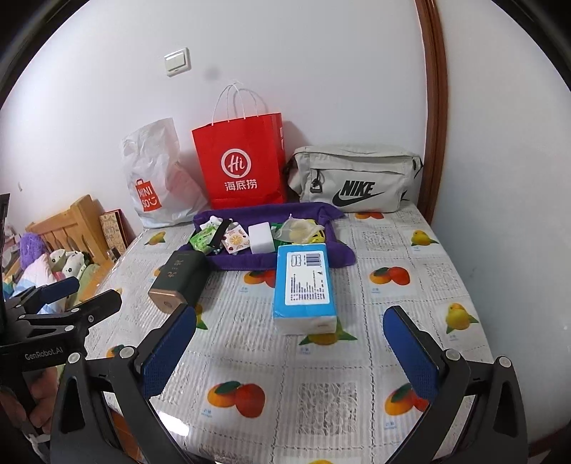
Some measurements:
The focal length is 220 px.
Pixel (428,279) or pixel (338,109): which one is farther away from the camera?
a. pixel (338,109)
b. pixel (428,279)
a
From where this photo was taken, how far away is pixel (166,111)?
a. 119.9 cm
b. 56.0 cm
b
please estimate depth for pixel (328,322)
a. 15.9 cm
b. 56.3 cm
c. 29.9 cm
d. 8.4 cm
c
Estimate, in the real 3D scene, the distance from pixel (338,109) to pixel (312,75).
a. 13.0 cm
b. 8.2 cm
a
